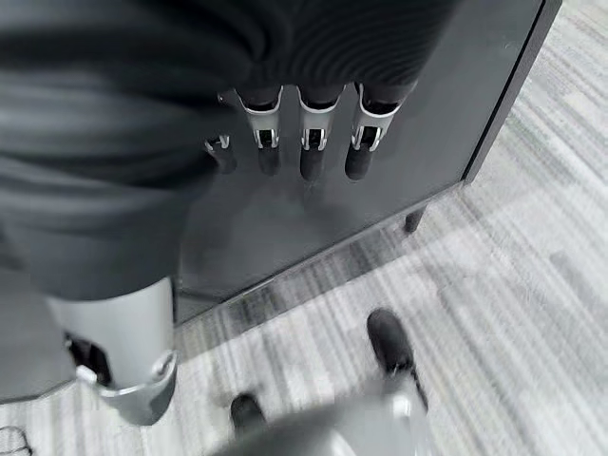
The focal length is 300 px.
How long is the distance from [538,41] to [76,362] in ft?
1.114

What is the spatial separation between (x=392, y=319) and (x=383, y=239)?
0.572ft

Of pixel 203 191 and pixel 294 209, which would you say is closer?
pixel 203 191

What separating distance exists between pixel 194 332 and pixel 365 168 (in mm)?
652

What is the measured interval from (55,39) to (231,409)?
64.7 centimetres

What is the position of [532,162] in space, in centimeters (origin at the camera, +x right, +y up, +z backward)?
(51.2, 16.5, -63.6)

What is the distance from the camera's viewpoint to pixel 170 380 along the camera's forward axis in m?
0.086

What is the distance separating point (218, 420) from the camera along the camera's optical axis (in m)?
0.620

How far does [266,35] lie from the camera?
2.29 inches

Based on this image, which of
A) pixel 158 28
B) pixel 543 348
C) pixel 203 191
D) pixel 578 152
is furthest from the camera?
pixel 578 152

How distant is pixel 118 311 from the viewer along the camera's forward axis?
0.208 feet

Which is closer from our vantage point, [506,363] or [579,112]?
[506,363]

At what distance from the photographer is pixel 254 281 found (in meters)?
0.447

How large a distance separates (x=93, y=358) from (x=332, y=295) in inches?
23.78

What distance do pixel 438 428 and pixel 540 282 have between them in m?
0.327

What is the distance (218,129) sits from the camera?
0.203 feet

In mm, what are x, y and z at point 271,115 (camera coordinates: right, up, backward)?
(-9, 59, -140)

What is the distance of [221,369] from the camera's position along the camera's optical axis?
2.151ft

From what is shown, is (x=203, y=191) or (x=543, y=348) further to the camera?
(x=543, y=348)

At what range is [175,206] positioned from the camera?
6.1 cm

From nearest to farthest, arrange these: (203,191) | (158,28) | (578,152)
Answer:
1. (158,28)
2. (203,191)
3. (578,152)

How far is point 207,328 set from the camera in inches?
27.55

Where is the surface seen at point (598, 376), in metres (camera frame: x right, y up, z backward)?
(0.514, -0.227, -0.491)
